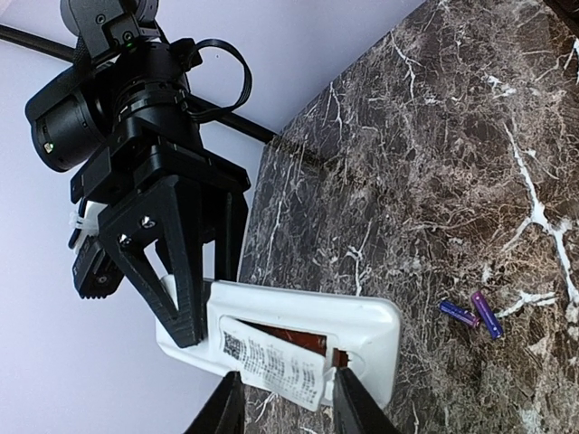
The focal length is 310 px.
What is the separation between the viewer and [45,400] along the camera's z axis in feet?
1.346

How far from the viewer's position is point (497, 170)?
23.7cm

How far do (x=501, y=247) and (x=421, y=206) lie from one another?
0.357 feet

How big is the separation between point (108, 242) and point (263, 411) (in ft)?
1.311

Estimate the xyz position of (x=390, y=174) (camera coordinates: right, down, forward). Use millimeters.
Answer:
(135, -54, 368)

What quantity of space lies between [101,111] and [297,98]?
0.655 m

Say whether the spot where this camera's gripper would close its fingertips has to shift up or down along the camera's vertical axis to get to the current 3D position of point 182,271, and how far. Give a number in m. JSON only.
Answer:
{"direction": "up", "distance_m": 0.030}

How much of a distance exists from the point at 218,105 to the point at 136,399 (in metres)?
0.773

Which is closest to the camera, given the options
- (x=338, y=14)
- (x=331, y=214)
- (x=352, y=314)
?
(x=352, y=314)

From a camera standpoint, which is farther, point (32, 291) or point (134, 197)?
point (32, 291)

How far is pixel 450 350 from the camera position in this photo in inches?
8.81

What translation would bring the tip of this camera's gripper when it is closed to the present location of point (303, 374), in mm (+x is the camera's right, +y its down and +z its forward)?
(6, 8, 20)

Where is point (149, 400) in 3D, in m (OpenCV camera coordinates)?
(-0.272, 0.377, 0.524)

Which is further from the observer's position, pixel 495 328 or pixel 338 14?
pixel 338 14

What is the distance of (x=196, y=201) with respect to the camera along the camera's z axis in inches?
5.54

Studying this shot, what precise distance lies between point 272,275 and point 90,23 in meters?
0.477

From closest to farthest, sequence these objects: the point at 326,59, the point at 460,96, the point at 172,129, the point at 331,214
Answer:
1. the point at 172,129
2. the point at 460,96
3. the point at 331,214
4. the point at 326,59

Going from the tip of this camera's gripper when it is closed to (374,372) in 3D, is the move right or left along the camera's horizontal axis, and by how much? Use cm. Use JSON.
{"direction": "right", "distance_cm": 3.2}

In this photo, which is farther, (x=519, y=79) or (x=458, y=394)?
(x=519, y=79)

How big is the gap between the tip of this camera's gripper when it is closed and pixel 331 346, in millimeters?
25

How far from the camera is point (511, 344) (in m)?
0.178

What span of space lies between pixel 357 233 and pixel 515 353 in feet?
0.802

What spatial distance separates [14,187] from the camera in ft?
1.640

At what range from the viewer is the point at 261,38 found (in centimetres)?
61.5

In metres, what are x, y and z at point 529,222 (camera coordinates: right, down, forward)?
(0.201, 0.004, 0.196)

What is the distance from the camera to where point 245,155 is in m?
0.855

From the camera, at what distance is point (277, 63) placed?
0.677 meters
